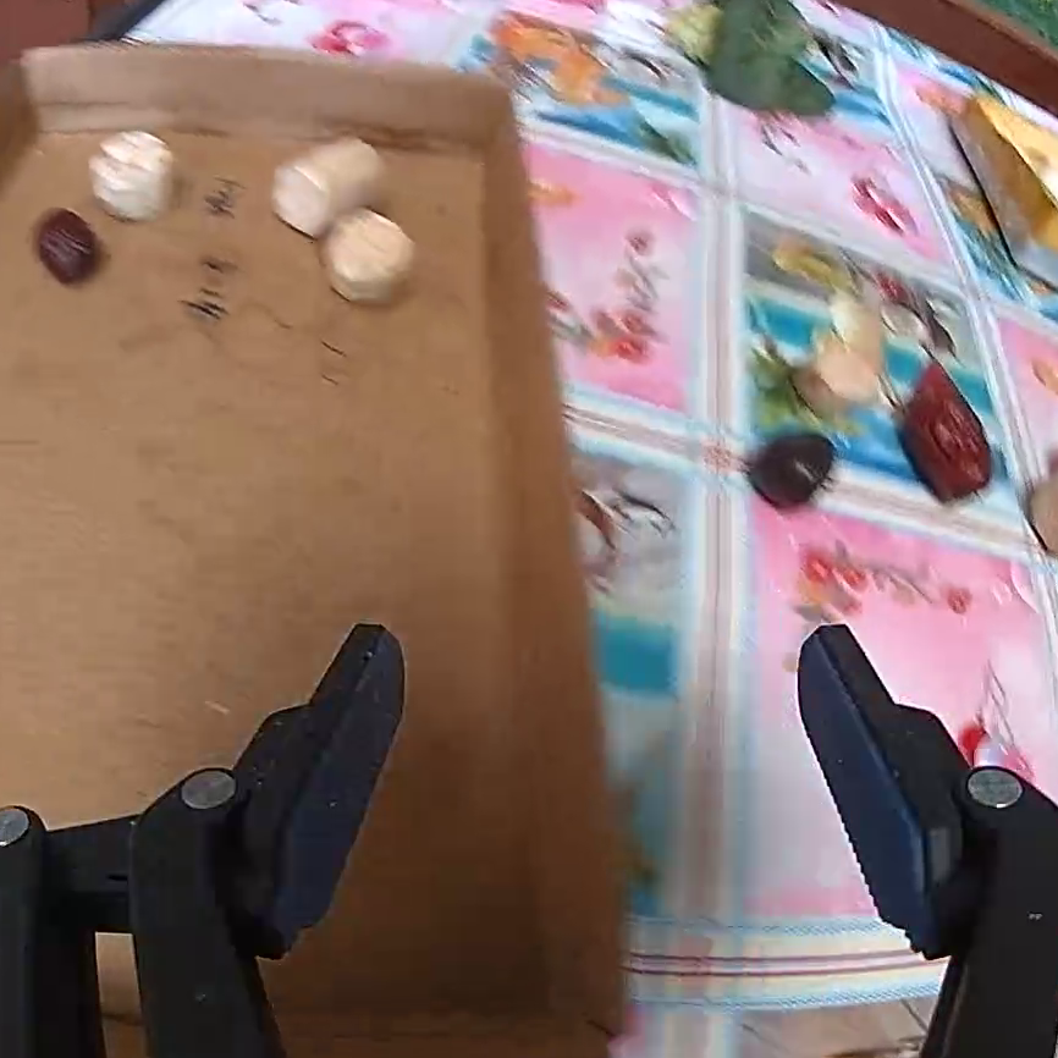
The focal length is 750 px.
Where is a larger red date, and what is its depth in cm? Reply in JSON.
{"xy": [946, 433], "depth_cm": 24.8}
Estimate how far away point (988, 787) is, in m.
0.071
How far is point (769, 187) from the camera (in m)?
0.345
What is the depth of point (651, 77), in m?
0.386
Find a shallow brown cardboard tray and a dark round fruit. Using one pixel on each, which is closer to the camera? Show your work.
Shallow brown cardboard tray: at (141, 544), depth ≈ 15.7 cm
Dark round fruit: at (791, 469), depth ≈ 21.9 cm
Compare the depths: 15.7 < 21.9
Answer: shallow brown cardboard tray
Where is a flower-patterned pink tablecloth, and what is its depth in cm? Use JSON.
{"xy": [899, 631], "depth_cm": 21.6}
